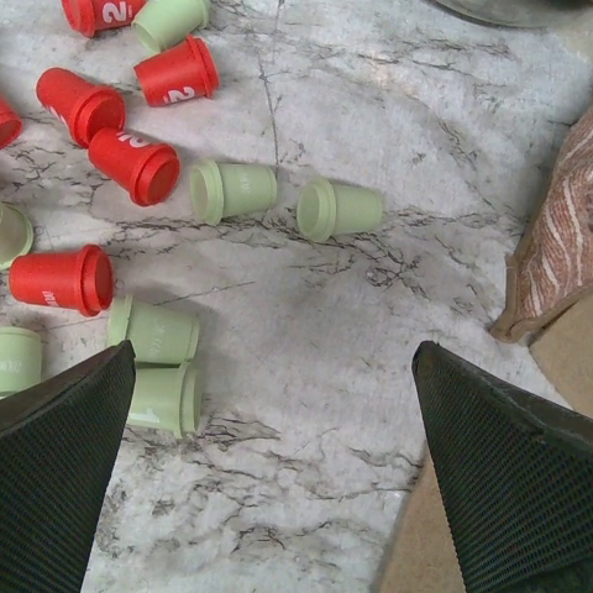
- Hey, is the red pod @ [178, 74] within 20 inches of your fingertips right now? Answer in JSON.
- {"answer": true}
